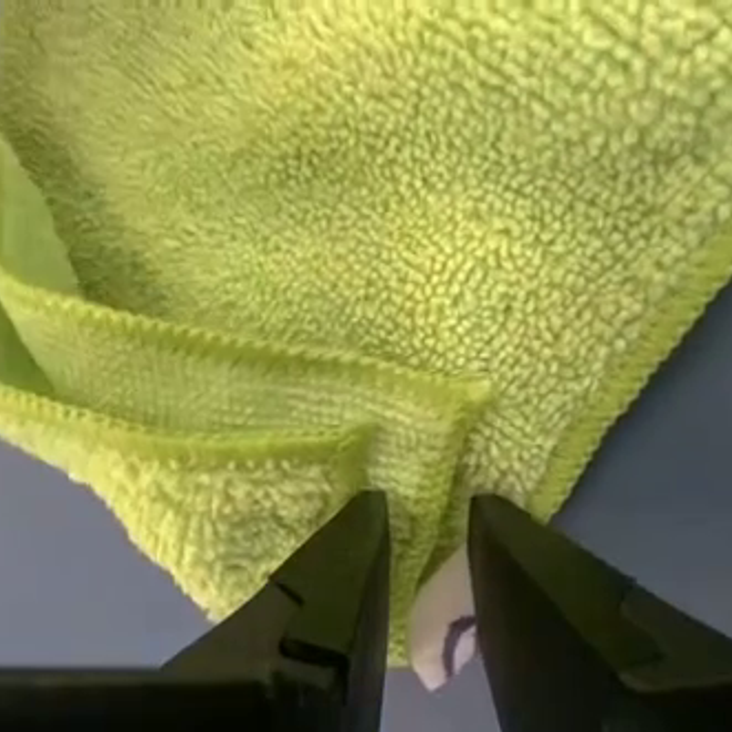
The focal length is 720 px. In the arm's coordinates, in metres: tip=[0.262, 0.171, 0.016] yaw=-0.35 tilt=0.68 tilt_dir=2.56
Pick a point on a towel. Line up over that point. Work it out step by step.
Towel: pixel (326, 242)
Where the gripper would land: (446, 511)
Offset right in the picture ≈ -0.027 m
Offset up in the picture ≈ 0.041 m
Picture right, in the arm's axes = (cos(yaw), sin(yaw)) = (cos(-0.35), sin(-0.35)) = (0.939, -0.343)
Picture up, in the arm's axes = (-sin(yaw), cos(yaw)) = (0.343, 0.939)
Move = offset right × picture right + offset up × picture up = -0.027 × (0.939, -0.343) + 0.041 × (0.343, 0.939) = (-0.011, 0.048) m
Goal = tip + move = (0.262, 0.171) + (-0.011, 0.048) = (0.251, 0.219) m
Length of the move = √((-0.011)² + 0.048²) = 0.049 m
Lined up to begin with (within 0.02 m)? 0.049 ≥ 0.02, so no
